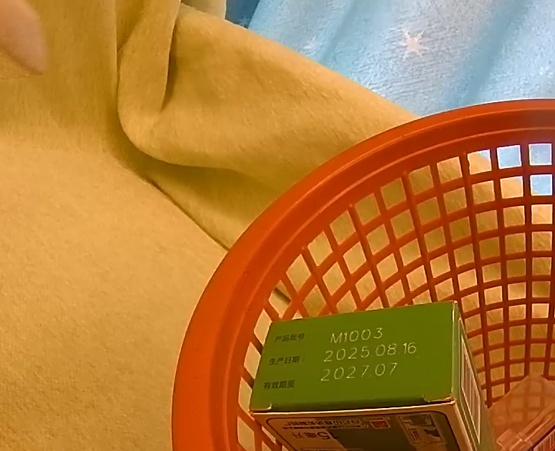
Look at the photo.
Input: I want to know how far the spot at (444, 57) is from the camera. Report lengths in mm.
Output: 500 mm
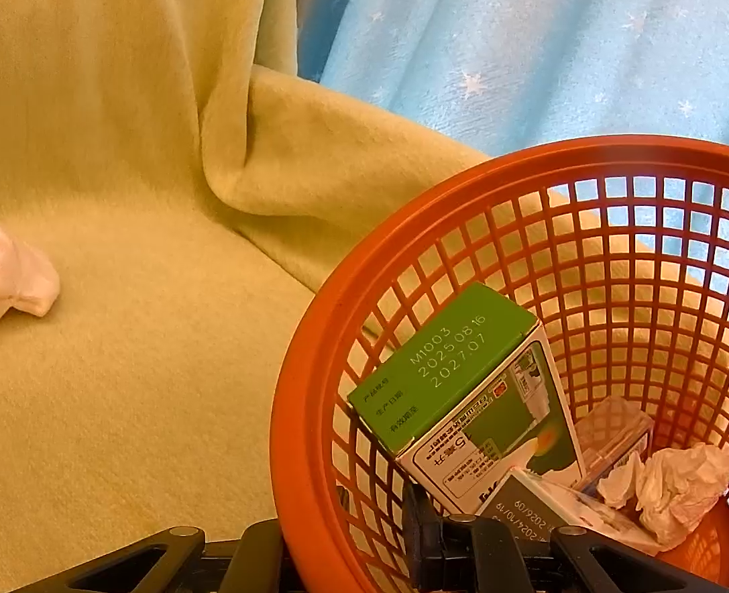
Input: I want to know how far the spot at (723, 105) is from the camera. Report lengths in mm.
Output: 387 mm
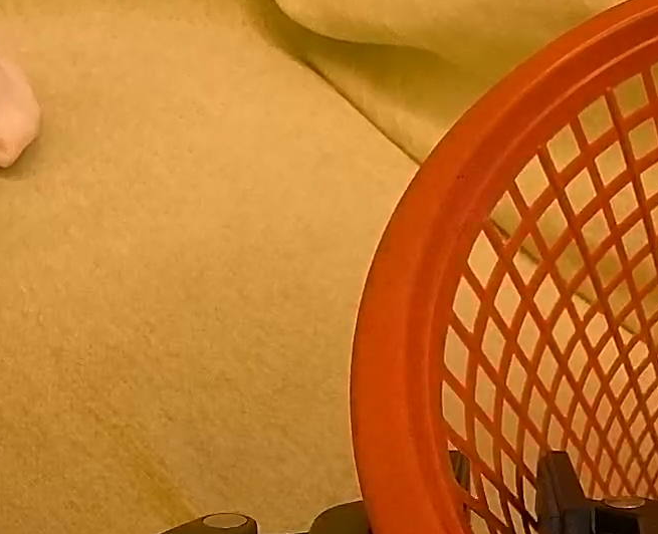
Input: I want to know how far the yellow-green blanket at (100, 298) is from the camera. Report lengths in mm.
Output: 314 mm
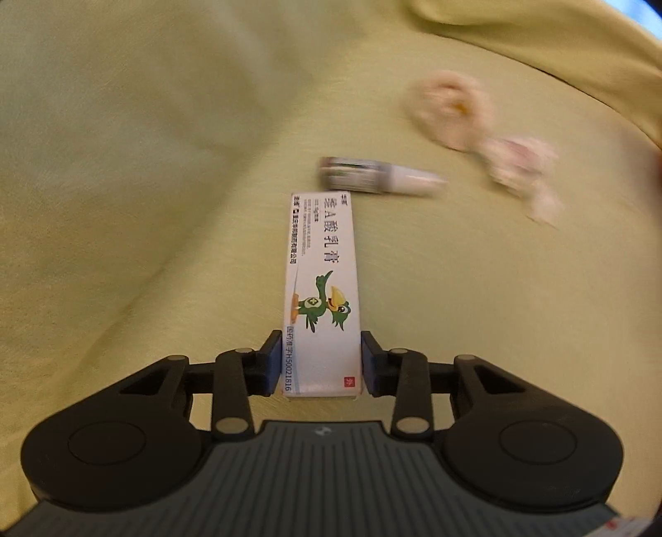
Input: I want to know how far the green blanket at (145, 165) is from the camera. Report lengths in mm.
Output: 145 mm
